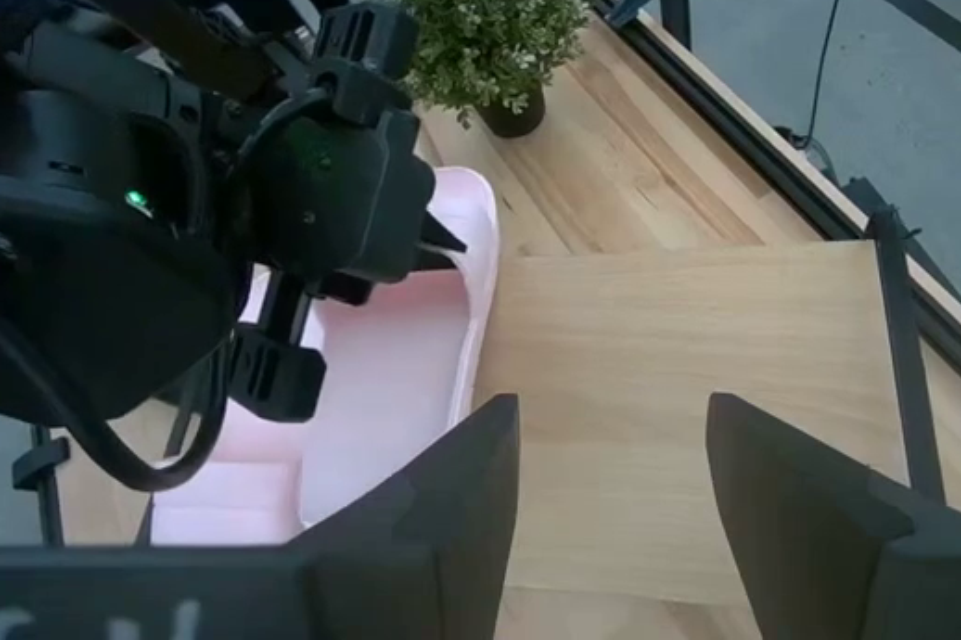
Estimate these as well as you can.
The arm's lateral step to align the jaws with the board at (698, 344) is 6.6cm to the right.
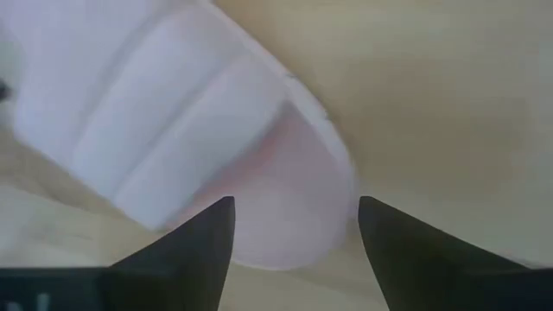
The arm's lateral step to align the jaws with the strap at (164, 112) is 5.4cm to the left.
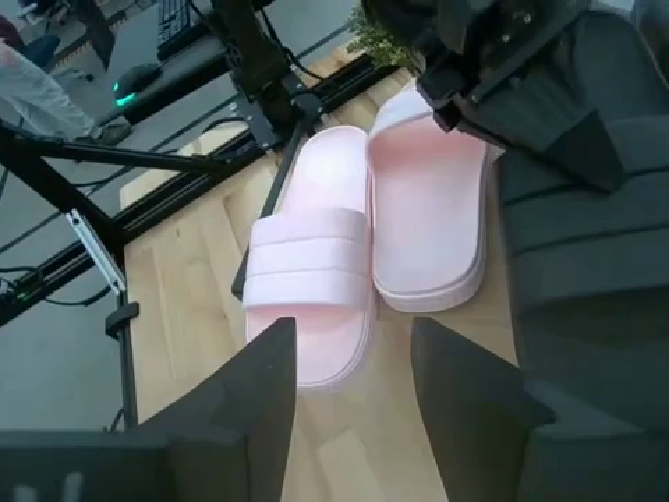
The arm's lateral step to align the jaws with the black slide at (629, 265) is 13.1cm to the right.
